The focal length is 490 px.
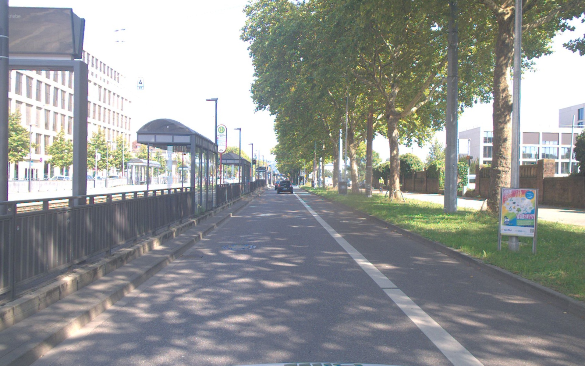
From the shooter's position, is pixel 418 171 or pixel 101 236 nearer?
pixel 101 236

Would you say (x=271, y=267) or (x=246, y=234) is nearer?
(x=271, y=267)

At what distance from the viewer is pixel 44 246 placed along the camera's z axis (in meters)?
5.59

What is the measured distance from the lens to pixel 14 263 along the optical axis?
5.03 metres

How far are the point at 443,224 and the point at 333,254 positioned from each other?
19.3 ft

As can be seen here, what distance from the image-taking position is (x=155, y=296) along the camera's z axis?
21.7 ft

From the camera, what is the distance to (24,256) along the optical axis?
204 inches

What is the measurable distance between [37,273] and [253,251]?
18.2 feet

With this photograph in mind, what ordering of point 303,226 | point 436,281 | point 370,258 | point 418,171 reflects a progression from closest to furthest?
point 436,281, point 370,258, point 303,226, point 418,171

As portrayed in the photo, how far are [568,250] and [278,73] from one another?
2048cm

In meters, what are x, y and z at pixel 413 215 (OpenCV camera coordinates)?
(4.46, 1.28, 18.83)

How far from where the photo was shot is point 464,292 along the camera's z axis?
6.79m

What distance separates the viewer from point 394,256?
961cm

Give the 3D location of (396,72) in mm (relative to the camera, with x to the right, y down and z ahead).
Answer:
(6020, -6246, 29954)

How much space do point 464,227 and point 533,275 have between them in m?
6.93

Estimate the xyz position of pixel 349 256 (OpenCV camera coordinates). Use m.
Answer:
(1.05, 1.44, 9.80)

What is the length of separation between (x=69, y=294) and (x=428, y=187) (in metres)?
48.8

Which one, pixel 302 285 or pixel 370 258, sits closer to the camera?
pixel 302 285

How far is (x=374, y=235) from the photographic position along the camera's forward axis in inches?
514

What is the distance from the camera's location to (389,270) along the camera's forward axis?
326 inches

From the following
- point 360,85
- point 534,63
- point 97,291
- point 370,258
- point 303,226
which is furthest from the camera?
point 360,85

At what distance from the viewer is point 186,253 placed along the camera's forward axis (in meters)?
10.7

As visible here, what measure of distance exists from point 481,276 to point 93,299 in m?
5.68
